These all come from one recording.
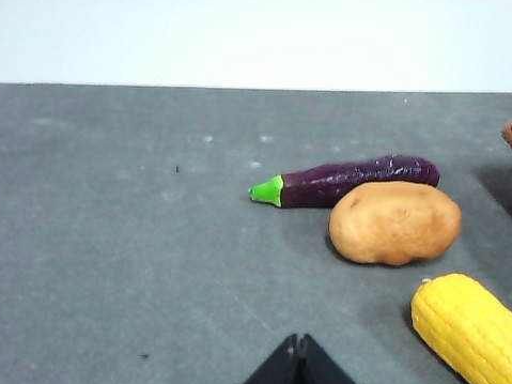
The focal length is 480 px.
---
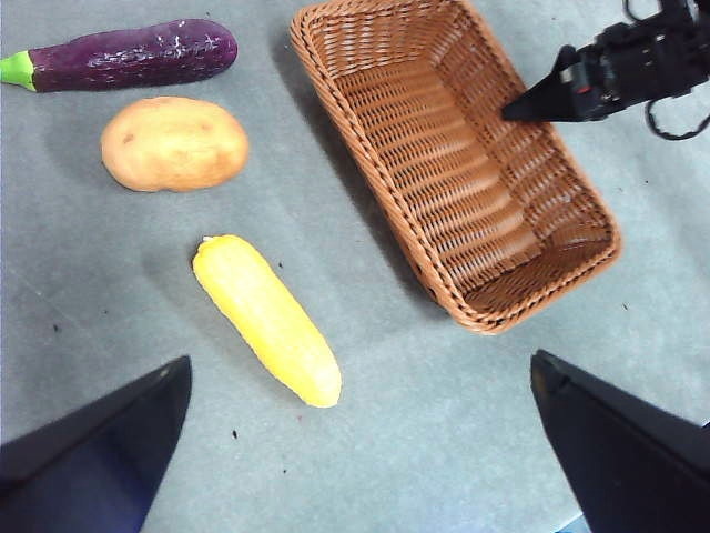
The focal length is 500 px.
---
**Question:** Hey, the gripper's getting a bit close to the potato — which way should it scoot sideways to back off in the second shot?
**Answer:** right

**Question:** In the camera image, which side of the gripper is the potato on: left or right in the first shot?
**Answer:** right

